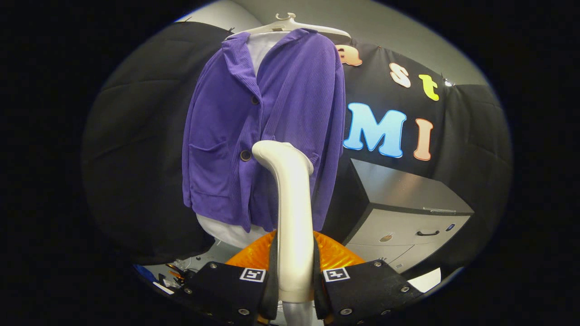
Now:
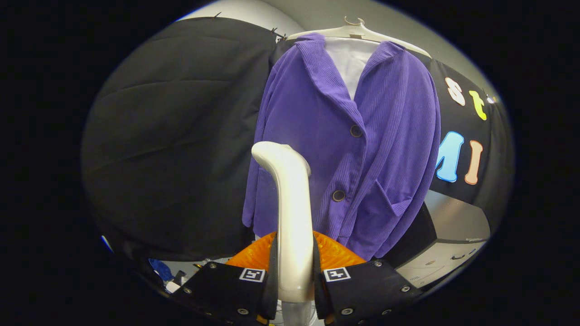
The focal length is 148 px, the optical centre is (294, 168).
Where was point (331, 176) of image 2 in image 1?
[237, 139]
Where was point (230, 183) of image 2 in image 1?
[181, 176]
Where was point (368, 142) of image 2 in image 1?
[264, 106]
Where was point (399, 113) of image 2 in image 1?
[292, 80]
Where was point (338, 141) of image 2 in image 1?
[242, 110]
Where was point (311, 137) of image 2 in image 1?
[223, 111]
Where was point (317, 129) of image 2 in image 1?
[227, 104]
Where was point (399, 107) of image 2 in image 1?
[292, 76]
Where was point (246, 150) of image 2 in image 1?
hidden
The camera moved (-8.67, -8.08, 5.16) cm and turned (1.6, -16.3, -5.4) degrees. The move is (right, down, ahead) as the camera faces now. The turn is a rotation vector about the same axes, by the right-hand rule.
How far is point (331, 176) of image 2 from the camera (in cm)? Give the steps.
Same point in image 1: (237, 139)
Lens distortion: too large to triangulate
Depth ≈ 25.2 cm
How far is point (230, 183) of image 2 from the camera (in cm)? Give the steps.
Same point in image 1: (181, 176)
Lens distortion: too large to triangulate
Depth ≈ 85.0 cm
